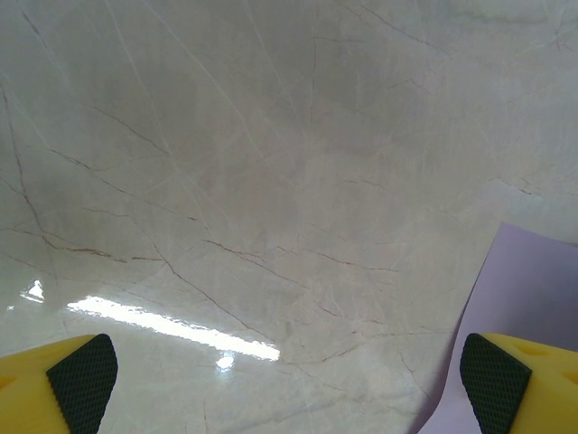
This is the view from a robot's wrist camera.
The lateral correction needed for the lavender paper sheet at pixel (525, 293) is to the right.
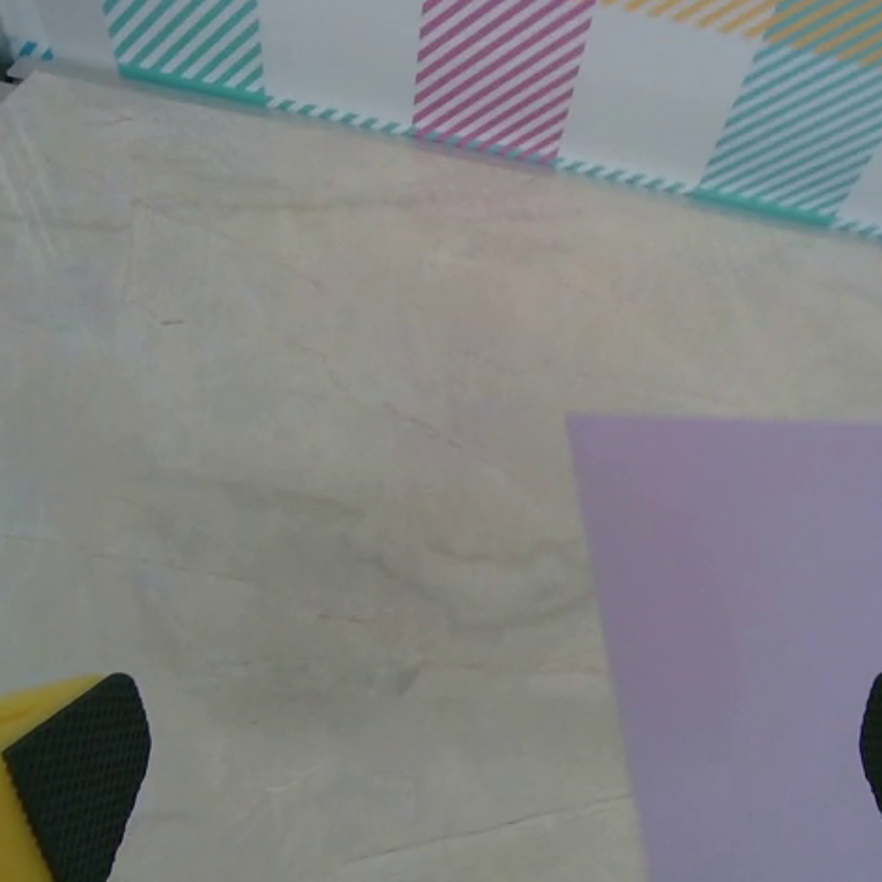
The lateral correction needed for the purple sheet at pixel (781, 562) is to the right.
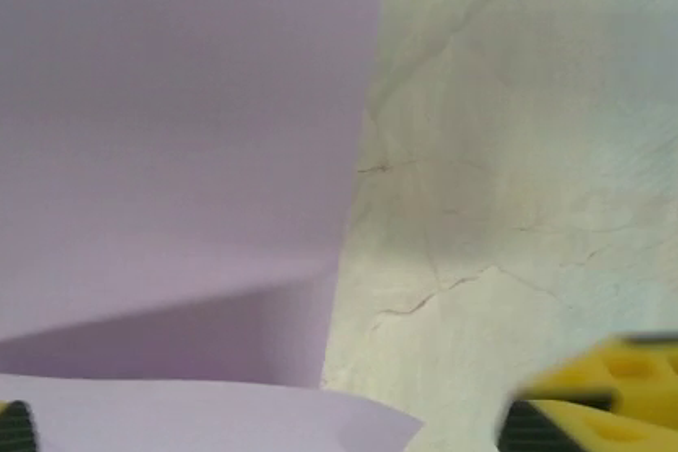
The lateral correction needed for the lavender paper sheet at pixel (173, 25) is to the left.
